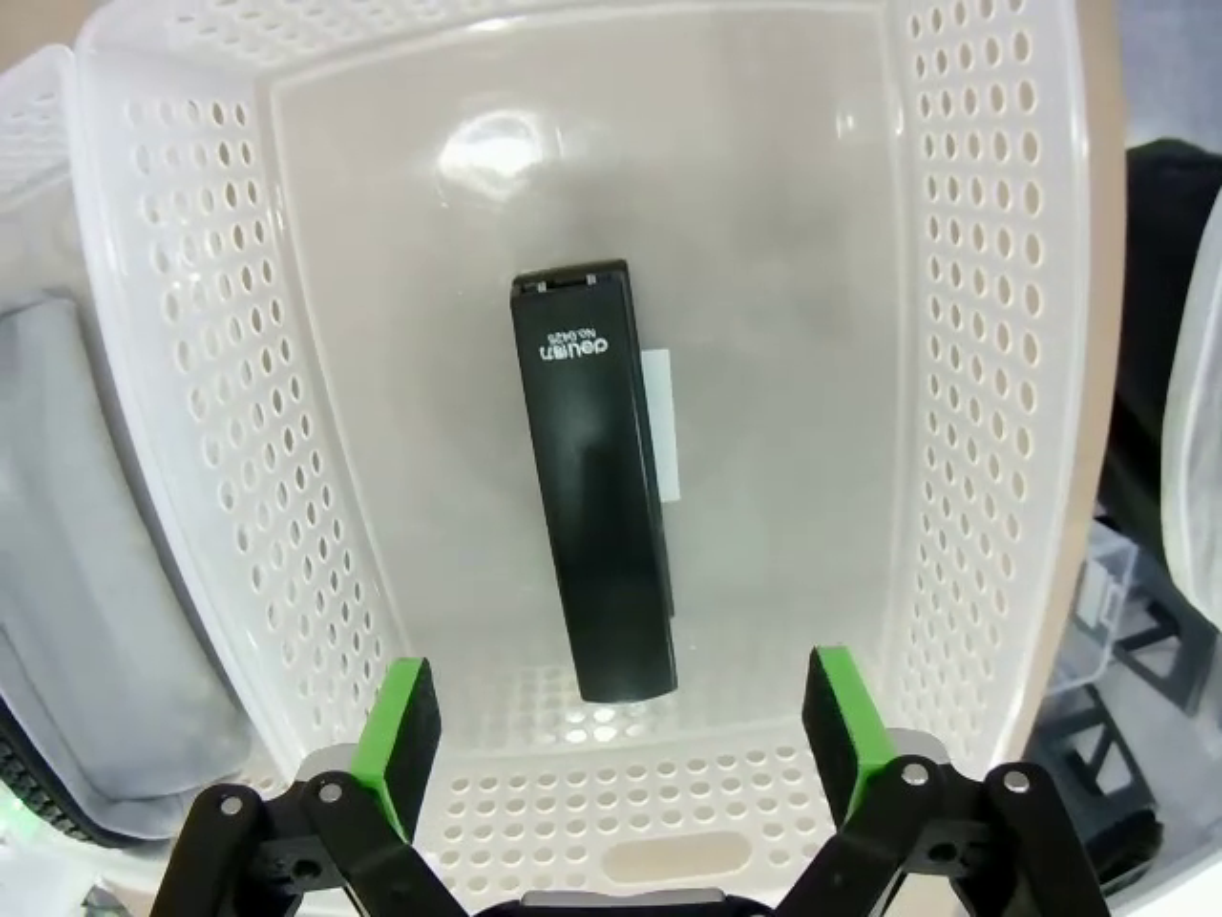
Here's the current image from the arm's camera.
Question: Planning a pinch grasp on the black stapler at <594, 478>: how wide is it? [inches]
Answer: about 1.1 in

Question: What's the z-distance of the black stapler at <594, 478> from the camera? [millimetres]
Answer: about 171 mm

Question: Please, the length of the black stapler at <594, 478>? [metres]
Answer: about 0.117 m

